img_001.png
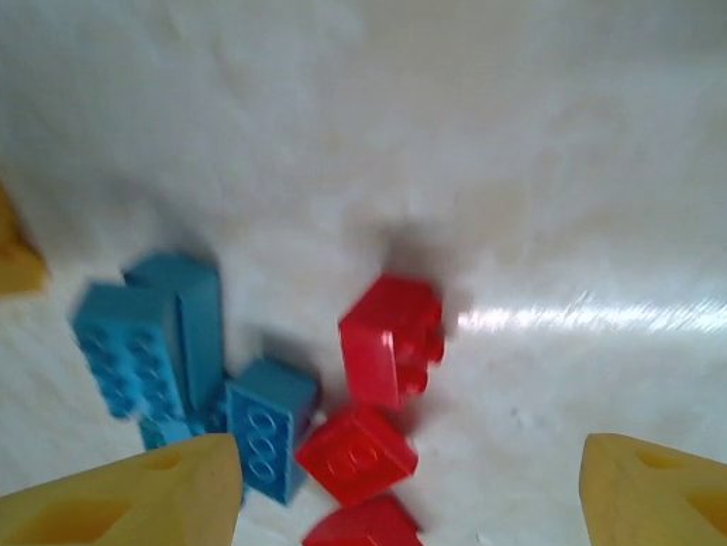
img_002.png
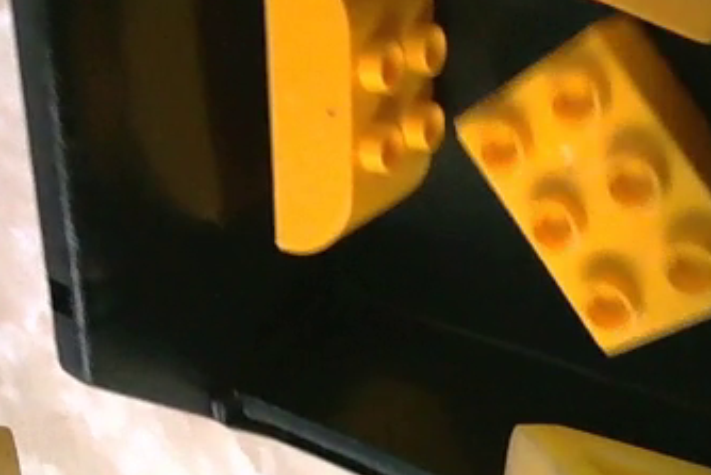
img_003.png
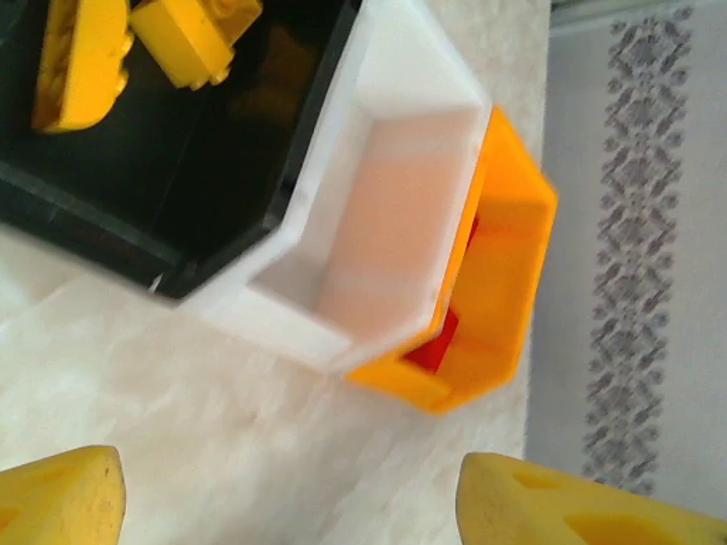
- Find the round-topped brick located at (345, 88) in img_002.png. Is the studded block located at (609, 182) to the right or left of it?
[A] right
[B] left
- [A] right
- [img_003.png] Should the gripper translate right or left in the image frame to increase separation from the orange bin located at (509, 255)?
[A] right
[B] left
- [B] left
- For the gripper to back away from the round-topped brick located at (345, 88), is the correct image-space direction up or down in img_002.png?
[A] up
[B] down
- [B] down
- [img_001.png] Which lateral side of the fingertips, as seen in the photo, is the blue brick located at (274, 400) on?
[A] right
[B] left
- [B] left
